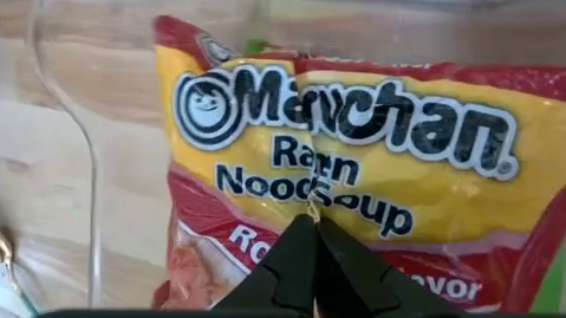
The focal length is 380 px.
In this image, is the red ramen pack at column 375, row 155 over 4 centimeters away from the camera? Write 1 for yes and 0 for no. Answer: 1
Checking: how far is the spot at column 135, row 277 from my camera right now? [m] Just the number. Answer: 0.252
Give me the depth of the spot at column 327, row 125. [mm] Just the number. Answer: 96
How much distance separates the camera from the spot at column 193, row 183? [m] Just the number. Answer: 0.114
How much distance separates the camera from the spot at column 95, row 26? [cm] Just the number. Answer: 23.4
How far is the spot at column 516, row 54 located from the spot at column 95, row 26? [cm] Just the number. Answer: 22.5
